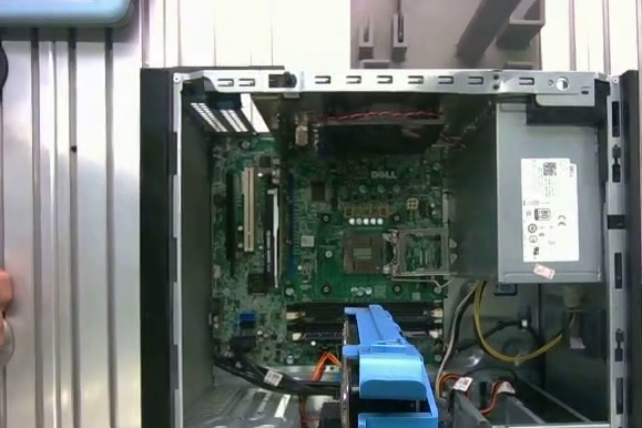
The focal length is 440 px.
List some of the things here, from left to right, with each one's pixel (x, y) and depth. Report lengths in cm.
- green computer motherboard: [301, 237], 47.2 cm
- grey power supply unit: [528, 193], 33.1 cm

